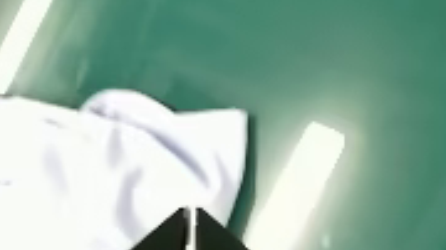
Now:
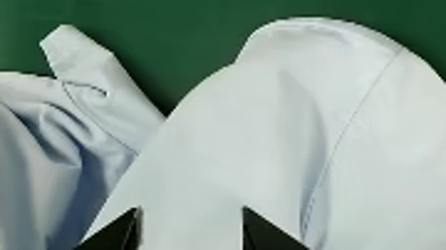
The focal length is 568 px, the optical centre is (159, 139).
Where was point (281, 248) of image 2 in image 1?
on the gripper
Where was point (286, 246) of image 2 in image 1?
on the gripper
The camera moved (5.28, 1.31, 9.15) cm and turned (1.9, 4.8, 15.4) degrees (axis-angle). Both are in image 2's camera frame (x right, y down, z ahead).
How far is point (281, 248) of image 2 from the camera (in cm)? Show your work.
Match in image 1: it moves with the camera, so can't triangulate
Depth ≈ 13.9 cm
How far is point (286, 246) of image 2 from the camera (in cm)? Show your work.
Match in image 1: it moves with the camera, so can't triangulate
Depth ≈ 14.0 cm
